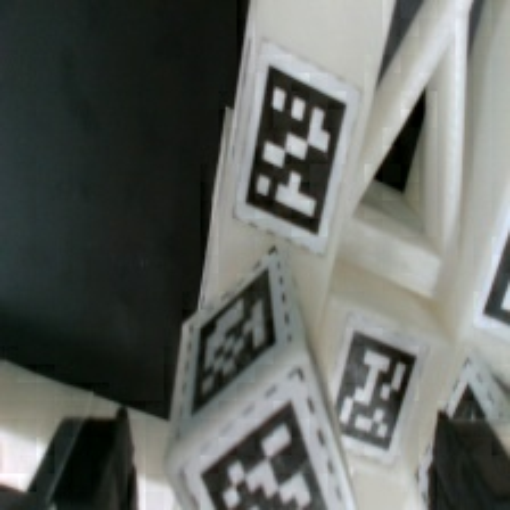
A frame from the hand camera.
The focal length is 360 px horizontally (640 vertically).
the small white tagged block at (290, 160) how wide
[millimeters] Just the number.
26
Tell me how far into the scene the small white tagged block at (290, 160) sits, measured from the camera. [millimeters] Just the number.
88
